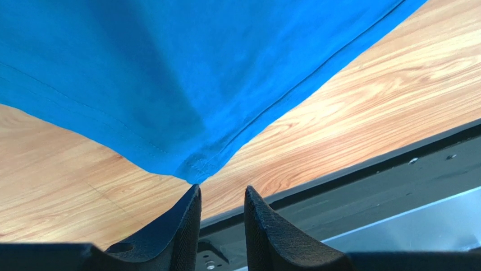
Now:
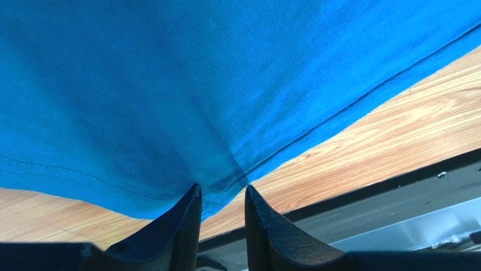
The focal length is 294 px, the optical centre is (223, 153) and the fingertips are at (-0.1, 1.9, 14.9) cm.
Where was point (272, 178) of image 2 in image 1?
[262, 147]
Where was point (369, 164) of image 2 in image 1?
[344, 141]
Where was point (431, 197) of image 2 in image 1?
[410, 187]
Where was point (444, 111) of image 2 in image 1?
[394, 89]
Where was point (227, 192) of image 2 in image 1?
[223, 153]
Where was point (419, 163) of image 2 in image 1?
[389, 145]
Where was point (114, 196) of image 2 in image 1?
[136, 145]
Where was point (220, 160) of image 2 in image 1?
[220, 121]
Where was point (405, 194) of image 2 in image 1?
[385, 182]
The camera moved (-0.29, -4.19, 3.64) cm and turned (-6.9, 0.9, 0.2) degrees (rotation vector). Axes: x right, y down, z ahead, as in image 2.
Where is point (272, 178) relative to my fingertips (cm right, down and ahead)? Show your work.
Same point in image 1: (262, 147)
Lens distortion: small
Corrected for the turn = (262, 147) rotated by (6.9, -0.9, -0.2) degrees = (258, 111)
Parallax in y = 111 - 178 = -67 px
Pixels from centre = 111 - 153 = -42 px
Depth = (focal length * move down - pixels from centre * move ahead) / parallax = (294 * (-4.19) - (-42) * 3.64) / (-67) = (-1231.86 - (-152.88)) / (-67) = -1078.98 / (-67) = 16.1 cm
Right of the camera = (x - centre x) * depth / focal length = (272 - 223) * 16.1 / 294 = 2.7 cm
Down from the camera = (y - centre y) * depth / focal length = (178 - 153) * 16.1 / 294 = 1.4 cm
Offset = (right, down, depth) - fingertips = (2.7, 1.4, 16.1) - (-0.1, 1.9, 14.9) = (2.8, -0.5, 1.2) cm
Between the fingers? maybe
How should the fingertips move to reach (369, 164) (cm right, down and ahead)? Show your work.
Same point in image 1: (344, 141)
Lens distortion: small
Corrected for the turn = (344, 141) rotated by (6.9, -0.9, -0.2) degrees = (340, 105)
Parallax in y = 105 - 164 = -59 px
Pixels from centre = 105 - 153 = -48 px
Depth = (focal length * move down - pixels from centre * move ahead) / parallax = (294 * (-4.19) - (-48) * 3.64) / (-59) = (-1231.86 - (-174.72)) / (-59) = -1057.14 / (-59) = 17.9 cm
Right of the camera = (x - centre x) * depth / focal length = (369 - 223) * 17.9 / 294 = 8.9 cm
Down from the camera = (y - centre y) * depth / focal length = (164 - 153) * 17.9 / 294 = 0.7 cm
Offset = (right, down, depth) - fingertips = (8.9, 0.7, 17.9) - (-0.1, 1.9, 14.9) = (9.0, -1.2, 3.0) cm
Between the fingers? no
